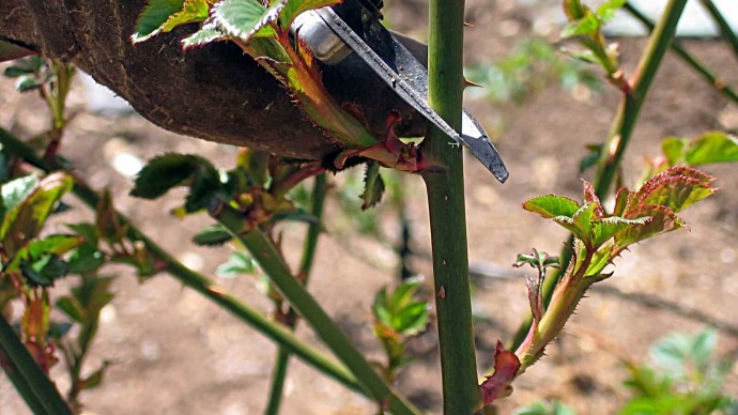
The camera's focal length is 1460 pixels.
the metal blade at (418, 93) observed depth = 36 cm
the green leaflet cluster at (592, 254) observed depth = 37 cm
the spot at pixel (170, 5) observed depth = 34 cm
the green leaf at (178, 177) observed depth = 44 cm
